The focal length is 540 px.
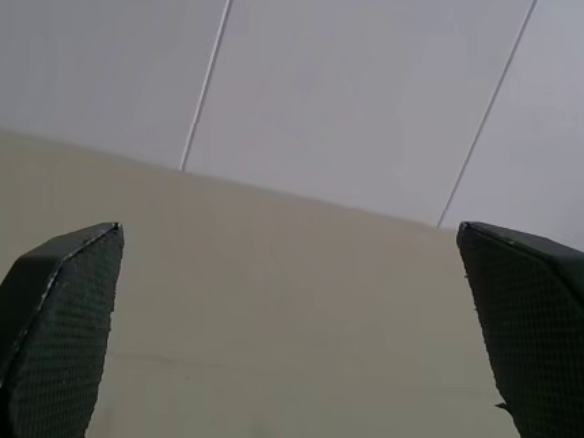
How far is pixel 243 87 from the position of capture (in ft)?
2.052

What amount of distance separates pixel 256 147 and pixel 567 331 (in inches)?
23.71

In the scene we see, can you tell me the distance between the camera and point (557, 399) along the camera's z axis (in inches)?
3.01

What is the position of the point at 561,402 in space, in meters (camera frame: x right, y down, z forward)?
(0.036, 0.025, 0.076)

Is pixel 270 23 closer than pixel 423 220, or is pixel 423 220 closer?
pixel 270 23

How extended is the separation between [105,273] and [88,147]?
1.821ft

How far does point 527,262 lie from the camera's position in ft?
0.273

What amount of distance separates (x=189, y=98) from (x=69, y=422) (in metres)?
0.571

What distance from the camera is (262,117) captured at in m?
0.648

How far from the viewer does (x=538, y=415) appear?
0.267 feet

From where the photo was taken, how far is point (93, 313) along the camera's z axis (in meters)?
0.086

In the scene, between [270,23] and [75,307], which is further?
[270,23]

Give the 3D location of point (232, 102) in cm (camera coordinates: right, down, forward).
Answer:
(-7.2, -14.0, 62.9)

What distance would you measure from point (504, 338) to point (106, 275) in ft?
0.226

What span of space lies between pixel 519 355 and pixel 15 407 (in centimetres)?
7.2

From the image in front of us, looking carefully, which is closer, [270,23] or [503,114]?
[270,23]

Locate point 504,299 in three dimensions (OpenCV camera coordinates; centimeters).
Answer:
(3.4, 1.3, 9.1)

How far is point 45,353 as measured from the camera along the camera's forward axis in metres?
0.065

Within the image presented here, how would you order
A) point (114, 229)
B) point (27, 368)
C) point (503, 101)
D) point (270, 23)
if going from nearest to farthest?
1. point (27, 368)
2. point (114, 229)
3. point (270, 23)
4. point (503, 101)

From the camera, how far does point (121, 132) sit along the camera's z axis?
0.605 meters

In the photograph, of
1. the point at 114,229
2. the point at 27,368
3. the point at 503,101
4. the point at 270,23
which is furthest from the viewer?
the point at 503,101

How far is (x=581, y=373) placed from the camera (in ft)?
0.235
